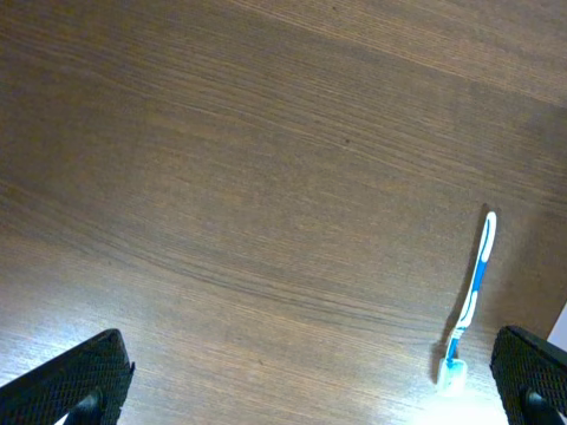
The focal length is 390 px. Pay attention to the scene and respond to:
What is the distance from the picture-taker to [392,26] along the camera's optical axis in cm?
36.5

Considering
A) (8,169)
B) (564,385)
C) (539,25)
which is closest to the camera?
(564,385)

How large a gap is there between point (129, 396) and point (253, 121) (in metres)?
0.309

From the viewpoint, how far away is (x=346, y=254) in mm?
381

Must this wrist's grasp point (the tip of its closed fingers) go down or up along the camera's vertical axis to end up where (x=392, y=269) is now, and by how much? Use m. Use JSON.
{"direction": "down", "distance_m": 0.024}

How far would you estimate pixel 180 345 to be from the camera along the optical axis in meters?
0.399

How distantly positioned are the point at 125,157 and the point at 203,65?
11.9 centimetres

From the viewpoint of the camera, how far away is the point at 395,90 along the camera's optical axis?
36.9cm

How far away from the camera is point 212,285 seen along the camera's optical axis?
0.393 meters

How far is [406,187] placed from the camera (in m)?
0.373

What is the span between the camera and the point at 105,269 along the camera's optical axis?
0.400m

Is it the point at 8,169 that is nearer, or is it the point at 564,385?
the point at 564,385

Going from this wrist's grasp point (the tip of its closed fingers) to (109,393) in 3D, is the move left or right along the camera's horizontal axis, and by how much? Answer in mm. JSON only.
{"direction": "left", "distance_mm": 46}

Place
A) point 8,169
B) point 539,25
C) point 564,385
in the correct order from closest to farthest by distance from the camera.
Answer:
point 564,385, point 539,25, point 8,169

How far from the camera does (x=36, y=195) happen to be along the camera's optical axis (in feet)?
1.311

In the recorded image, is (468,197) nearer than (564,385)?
No

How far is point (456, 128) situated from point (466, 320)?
0.191 meters

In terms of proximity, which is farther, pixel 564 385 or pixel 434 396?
pixel 434 396

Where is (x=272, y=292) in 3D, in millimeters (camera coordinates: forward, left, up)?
(389, 11, -80)

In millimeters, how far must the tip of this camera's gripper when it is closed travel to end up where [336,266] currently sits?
292

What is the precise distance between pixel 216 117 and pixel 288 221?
0.124 metres

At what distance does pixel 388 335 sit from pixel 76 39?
0.426 meters

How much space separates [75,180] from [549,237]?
480mm

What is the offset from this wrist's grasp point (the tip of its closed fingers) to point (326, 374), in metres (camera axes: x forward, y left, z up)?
(0.295, -0.038, -0.133)

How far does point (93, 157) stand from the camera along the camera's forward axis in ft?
1.291

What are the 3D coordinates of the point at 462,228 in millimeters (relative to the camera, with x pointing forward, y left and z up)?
(371, -180, -16)

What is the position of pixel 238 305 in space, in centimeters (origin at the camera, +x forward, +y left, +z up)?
(39.2, 4.5, -9.4)
